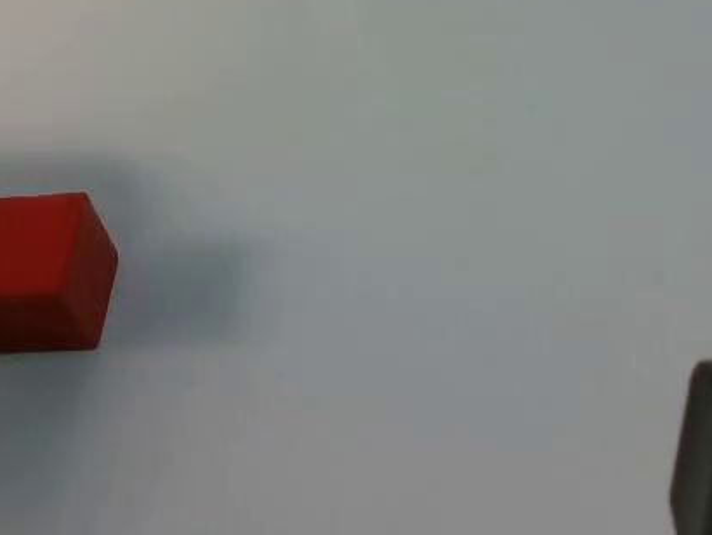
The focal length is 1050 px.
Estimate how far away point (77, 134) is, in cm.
54.8
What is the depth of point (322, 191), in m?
0.499
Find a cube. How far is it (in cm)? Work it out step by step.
Pixel: (32, 271)
Edge pixels: (29, 197), (36, 351)
Size in pixels = √((36 - 29)² + (351 - 197)²) = 154 px
Actual size ≈ 6.7 cm
Depth = focal length × actual size / size in pixels = 1050 × 6.7 / 154 = 45.7 cm
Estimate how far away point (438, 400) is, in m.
0.421
